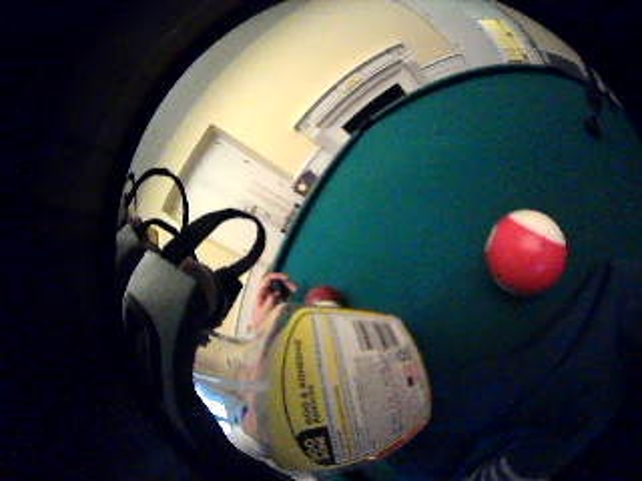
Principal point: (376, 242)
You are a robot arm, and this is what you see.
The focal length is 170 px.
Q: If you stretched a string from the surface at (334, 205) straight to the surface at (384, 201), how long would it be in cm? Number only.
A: 25.9
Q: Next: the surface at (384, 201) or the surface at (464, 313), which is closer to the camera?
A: surface at (464, 313)
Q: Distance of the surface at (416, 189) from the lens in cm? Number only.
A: 25.9
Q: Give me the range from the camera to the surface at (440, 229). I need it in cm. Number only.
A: 18.9
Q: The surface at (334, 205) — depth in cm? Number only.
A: 51.3
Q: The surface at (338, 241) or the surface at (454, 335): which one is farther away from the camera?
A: surface at (338, 241)
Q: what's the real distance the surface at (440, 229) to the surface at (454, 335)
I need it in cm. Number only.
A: 12.1
